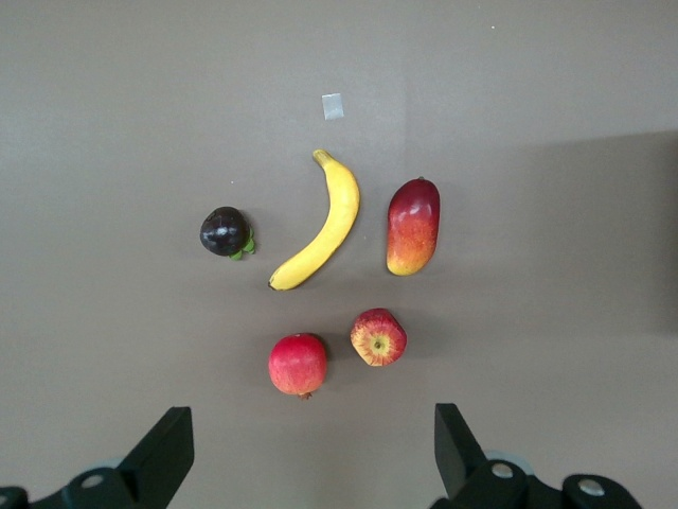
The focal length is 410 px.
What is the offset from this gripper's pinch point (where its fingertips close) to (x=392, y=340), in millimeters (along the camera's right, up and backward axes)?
(72, -39, -343)

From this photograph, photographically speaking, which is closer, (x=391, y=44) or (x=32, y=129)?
(x=391, y=44)

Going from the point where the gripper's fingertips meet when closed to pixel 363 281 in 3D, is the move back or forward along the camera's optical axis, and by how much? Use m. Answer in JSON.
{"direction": "forward", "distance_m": 0.392}

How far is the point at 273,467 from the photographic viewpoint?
0.616 m

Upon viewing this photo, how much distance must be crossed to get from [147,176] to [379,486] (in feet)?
1.820

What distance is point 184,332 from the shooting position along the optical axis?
22.91 inches

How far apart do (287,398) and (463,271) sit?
30.7cm

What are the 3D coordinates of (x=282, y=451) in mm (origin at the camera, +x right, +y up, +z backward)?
(-90, -287, -610)

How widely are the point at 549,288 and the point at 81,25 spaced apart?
69.1 centimetres

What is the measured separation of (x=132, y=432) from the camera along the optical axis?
2.021ft

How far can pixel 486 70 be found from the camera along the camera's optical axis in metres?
0.501

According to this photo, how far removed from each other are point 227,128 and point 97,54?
7.36 inches

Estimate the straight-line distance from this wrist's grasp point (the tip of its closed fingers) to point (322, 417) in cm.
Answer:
46.4

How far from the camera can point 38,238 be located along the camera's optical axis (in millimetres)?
565

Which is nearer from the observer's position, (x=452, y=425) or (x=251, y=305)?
(x=452, y=425)

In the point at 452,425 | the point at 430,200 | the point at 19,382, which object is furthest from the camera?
the point at 19,382

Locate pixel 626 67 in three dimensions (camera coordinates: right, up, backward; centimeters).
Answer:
(34.5, 23.2, -49.3)

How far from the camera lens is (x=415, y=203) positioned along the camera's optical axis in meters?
0.482

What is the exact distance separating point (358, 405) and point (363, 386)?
0.102 ft

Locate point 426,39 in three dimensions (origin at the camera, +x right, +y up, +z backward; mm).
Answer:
(103, 267, -498)

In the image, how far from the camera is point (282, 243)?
1.810ft

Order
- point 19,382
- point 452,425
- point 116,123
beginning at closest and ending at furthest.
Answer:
point 452,425
point 116,123
point 19,382

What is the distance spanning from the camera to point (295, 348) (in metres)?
0.526

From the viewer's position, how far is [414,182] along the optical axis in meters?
0.494

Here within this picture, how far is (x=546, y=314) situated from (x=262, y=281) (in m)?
0.388

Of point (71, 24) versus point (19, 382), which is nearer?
point (71, 24)

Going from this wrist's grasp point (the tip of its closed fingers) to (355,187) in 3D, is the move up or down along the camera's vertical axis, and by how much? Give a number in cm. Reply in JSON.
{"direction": "up", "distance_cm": 15.2}
